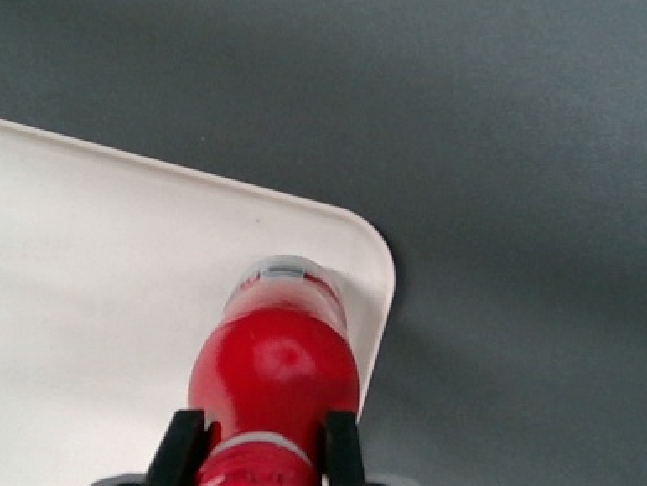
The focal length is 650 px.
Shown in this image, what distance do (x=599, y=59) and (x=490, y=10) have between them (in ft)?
0.188

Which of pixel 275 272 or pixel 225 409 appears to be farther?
pixel 275 272

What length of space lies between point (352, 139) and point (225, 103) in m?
0.065

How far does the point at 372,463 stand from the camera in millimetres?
319

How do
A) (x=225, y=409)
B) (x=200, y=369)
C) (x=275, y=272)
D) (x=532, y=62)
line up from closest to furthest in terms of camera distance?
(x=225, y=409)
(x=200, y=369)
(x=275, y=272)
(x=532, y=62)

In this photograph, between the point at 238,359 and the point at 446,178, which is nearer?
the point at 238,359

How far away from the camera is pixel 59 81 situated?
1.024ft

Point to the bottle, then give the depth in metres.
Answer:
(265, 451), 0.124 metres

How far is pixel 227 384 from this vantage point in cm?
15.9

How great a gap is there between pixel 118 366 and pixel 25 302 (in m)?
0.056

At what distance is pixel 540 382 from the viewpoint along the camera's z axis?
1.043 ft

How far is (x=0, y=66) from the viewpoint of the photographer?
0.312 metres

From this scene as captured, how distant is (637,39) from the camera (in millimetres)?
313

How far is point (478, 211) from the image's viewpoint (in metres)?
0.315

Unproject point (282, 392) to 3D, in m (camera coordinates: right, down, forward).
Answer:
(-0.010, 0.036, 0.154)

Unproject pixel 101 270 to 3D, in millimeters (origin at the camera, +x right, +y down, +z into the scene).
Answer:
(-110, 14, 315)

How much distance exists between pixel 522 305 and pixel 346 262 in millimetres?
87

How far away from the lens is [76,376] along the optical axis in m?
0.316
